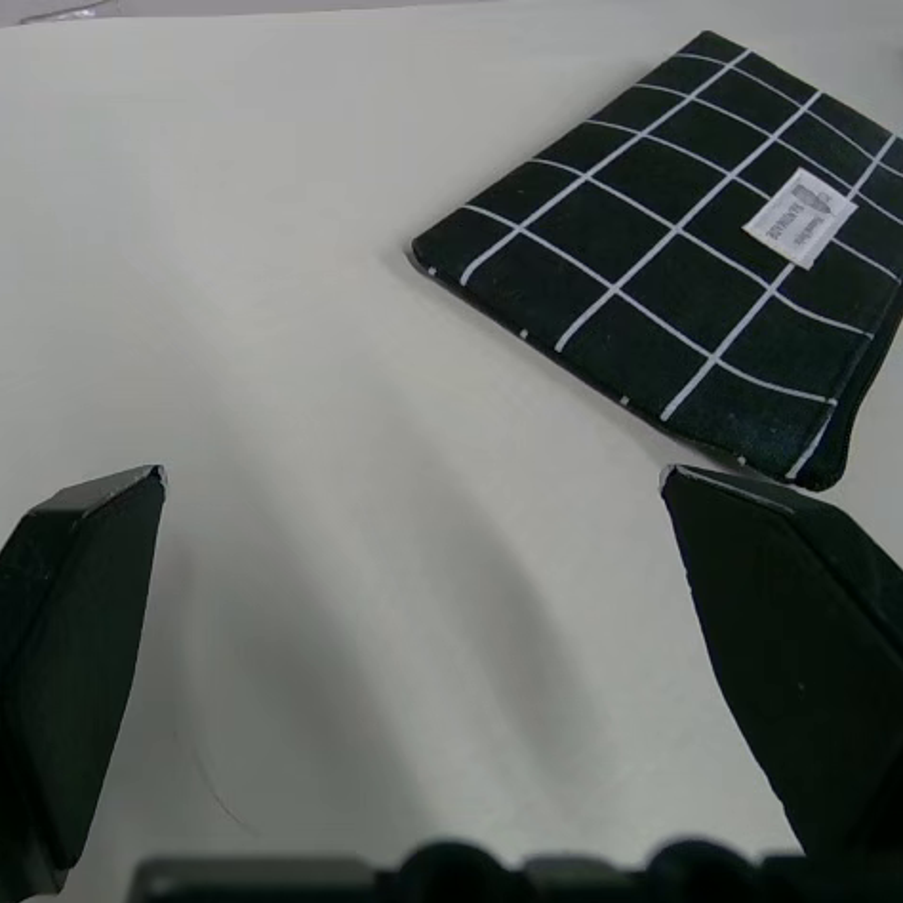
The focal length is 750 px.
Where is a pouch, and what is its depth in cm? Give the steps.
Position in the image: (698, 258)
Edge pixels: (542, 151), (893, 340)
Size in the image = √((893 - 542)² + (340 - 151)²) = 399 px
Physical size ≈ 12.8 cm
Depth = focal length × physical size / size in the image = 750 × 12.8 / 399 = 24.1 cm
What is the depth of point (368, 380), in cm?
19.6
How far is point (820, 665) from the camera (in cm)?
6.9
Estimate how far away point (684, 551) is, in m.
0.098
